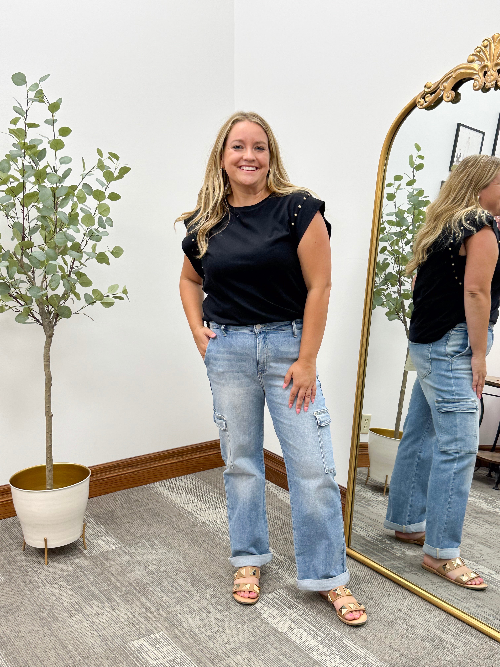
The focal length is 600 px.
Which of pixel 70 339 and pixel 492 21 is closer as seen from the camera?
pixel 492 21

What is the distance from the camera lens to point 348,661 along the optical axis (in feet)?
5.10

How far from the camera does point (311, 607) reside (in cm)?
178

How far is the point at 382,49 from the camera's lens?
6.71ft

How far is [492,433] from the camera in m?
1.67

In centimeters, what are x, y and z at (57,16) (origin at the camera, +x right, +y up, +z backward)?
(-72, 119, -225)

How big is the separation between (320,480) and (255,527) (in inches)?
12.7

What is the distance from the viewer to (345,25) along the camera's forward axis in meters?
2.17

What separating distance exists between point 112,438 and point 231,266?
1253mm

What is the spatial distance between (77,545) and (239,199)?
4.47 feet

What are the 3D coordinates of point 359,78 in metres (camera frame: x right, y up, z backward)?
(0.39, 0.91, -2.14)

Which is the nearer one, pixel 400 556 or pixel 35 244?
pixel 400 556

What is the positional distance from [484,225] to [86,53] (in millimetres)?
1670

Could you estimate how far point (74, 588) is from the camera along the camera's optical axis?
188 centimetres

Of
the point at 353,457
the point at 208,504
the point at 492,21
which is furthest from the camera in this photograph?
the point at 208,504

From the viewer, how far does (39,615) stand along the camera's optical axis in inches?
68.6

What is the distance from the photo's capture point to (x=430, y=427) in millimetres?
1786

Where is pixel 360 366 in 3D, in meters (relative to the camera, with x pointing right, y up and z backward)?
(0.37, -0.11, -2.03)

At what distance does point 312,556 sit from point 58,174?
1.53 m

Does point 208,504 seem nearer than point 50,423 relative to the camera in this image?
No

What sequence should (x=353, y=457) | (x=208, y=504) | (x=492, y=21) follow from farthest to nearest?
1. (x=208, y=504)
2. (x=353, y=457)
3. (x=492, y=21)

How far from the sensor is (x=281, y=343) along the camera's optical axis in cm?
172

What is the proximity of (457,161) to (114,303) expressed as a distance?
1.34 m
